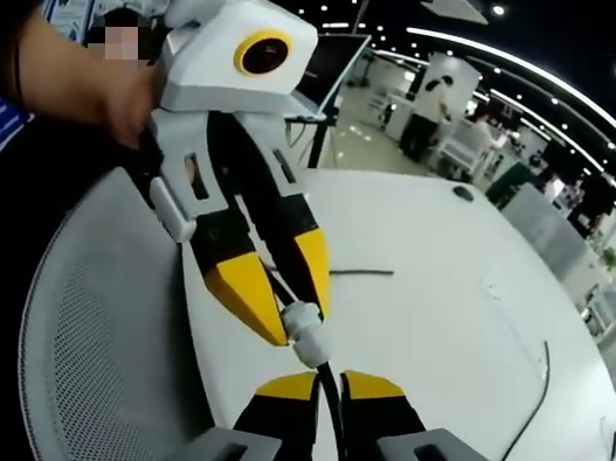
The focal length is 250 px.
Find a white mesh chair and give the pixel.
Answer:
[101, 349]

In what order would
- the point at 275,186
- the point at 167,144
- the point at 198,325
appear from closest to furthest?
the point at 167,144 < the point at 275,186 < the point at 198,325

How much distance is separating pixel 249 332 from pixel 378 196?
1.584 ft

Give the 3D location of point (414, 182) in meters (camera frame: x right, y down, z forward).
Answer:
(0.362, -0.171, 0.787)

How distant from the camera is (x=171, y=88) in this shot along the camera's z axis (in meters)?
0.085

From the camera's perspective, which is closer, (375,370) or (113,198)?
(113,198)

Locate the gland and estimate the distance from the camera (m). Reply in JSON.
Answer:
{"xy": [304, 323], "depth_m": 0.111}

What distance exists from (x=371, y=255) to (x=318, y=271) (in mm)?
344

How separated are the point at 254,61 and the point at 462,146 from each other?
3.019m

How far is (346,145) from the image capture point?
3132 millimetres

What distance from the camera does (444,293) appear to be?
0.417 m

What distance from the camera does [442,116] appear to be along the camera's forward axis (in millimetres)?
2859

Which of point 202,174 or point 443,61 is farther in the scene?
point 443,61

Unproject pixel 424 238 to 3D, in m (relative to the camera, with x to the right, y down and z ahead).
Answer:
(0.276, 0.016, 0.540)

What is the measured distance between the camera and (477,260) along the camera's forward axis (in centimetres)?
53.4

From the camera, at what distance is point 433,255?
0.502 m

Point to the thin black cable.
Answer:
(333, 411)

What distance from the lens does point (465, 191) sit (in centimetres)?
84.8

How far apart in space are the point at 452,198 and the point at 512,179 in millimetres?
1917

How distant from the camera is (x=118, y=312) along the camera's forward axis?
0.197 metres
